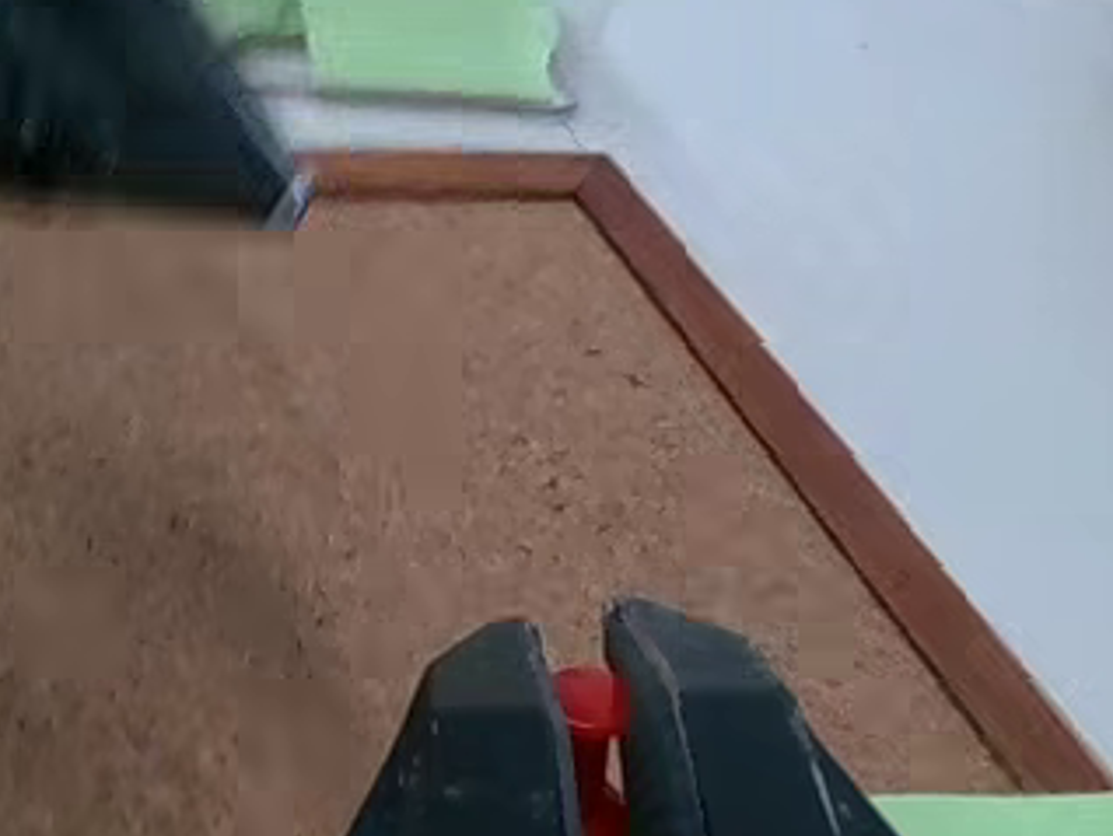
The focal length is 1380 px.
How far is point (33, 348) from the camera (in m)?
0.24
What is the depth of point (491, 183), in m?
0.31
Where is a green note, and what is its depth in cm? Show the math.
Position in the image: (418, 5)
Edges: (301, 0), (553, 15)
Size in pixels = √((553 − 301)² + (15 − 0)²) = 252 px
True size ≈ 6.7 cm
Distance = focal length × true size / size in pixels = 1380 × 6.7 / 252 = 36.7 cm
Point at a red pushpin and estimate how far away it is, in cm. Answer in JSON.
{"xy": [589, 694], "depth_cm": 9.2}
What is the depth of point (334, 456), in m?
0.24
